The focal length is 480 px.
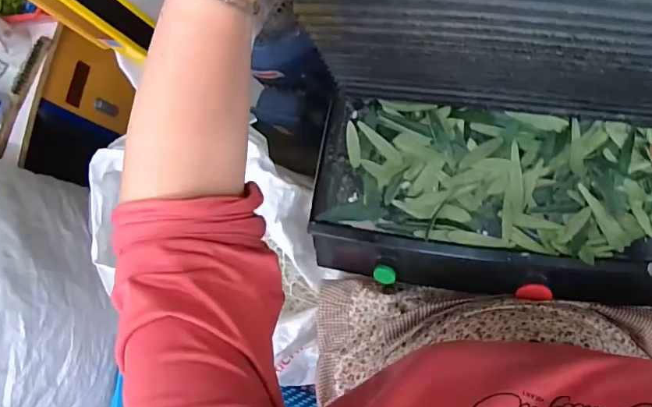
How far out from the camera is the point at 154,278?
0.774ft

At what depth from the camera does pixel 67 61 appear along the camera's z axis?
100.7cm

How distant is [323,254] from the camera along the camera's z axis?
68.8 centimetres

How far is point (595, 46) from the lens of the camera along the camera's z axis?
1.061 feet

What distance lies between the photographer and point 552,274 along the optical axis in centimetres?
45.7

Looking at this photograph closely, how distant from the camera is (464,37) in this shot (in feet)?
1.212

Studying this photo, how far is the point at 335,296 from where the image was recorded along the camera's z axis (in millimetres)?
560
